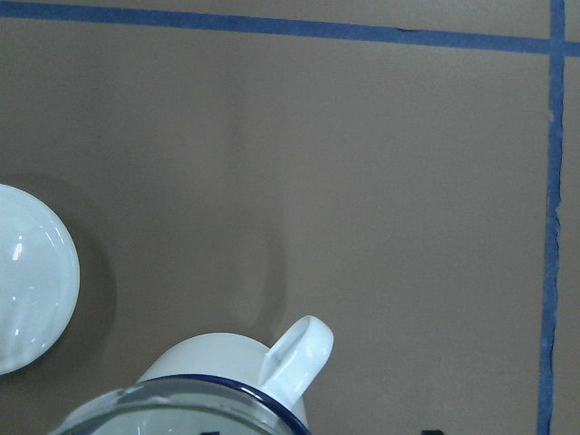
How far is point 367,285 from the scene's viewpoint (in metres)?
0.25

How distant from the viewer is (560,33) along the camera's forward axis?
0.26m

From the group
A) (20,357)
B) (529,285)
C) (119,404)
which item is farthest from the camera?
(529,285)

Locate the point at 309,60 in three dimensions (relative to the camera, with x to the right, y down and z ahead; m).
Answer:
(0.012, -0.097, 0.256)

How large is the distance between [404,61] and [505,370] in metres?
0.20

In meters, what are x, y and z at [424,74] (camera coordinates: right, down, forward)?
(0.082, -0.089, 0.258)

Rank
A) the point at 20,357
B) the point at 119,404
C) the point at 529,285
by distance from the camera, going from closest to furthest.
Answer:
1. the point at 119,404
2. the point at 20,357
3. the point at 529,285

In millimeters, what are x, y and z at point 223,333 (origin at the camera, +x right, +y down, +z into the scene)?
(-40, 67, 249)

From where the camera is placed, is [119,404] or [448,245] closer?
[119,404]

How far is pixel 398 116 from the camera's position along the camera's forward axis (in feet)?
0.84

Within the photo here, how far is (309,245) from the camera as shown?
0.25 m

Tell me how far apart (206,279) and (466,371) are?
0.17 m

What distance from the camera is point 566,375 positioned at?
256 millimetres

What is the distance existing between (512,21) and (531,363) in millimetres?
211

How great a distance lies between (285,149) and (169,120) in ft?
0.23

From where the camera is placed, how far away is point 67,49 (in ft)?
0.83

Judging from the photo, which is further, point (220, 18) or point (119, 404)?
point (220, 18)

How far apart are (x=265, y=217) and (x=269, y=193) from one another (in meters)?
0.01

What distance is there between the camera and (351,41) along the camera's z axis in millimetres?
257

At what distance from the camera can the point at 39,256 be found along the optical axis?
0.771 feet

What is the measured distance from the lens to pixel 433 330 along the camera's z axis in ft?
0.83

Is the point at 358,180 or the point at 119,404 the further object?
the point at 358,180

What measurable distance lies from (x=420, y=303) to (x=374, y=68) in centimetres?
14.5
